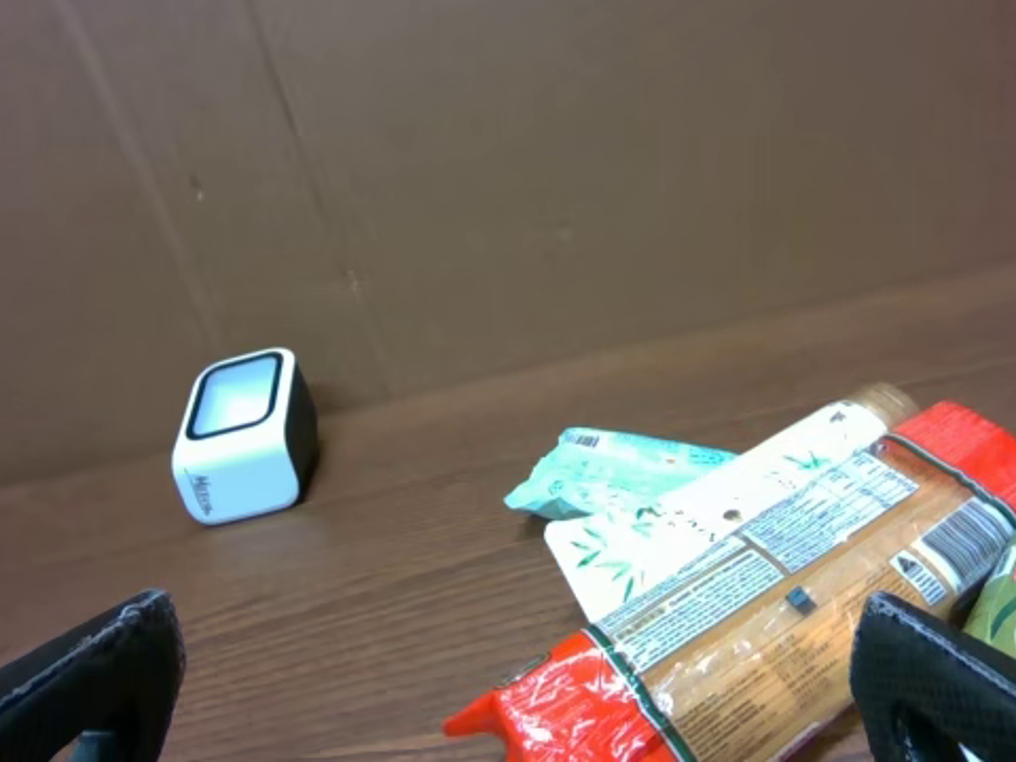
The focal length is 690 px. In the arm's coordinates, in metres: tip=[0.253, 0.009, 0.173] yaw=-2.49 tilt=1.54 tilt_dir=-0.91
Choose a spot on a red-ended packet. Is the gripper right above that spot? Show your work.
Red-ended packet: pixel (801, 614)
Going straight down, the gripper lands: below the picture
Offset right in the picture ≈ 0.074 m
Offset up in the picture ≈ 0.126 m
Picture right, in the arm's axes = (cos(yaw), sin(yaw)) = (cos(-2.49), sin(-2.49)) = (-0.795, -0.606)
Picture up, in the arm's axes = (-sin(yaw), cos(yaw)) = (0.606, -0.795)
Move = offset right × picture right + offset up × picture up = 0.074 × (-0.795, -0.606) + 0.126 × (0.606, -0.795) = (0.018, -0.145) m
New position = tip + move = (0.253, 0.009) + (0.018, -0.145) = (0.271, -0.136) m
Distance to move = √(0.018² + (-0.145)²) = 0.146 m
Lined up (within 0.02 m)? 0.146 ≥ 0.02, so no
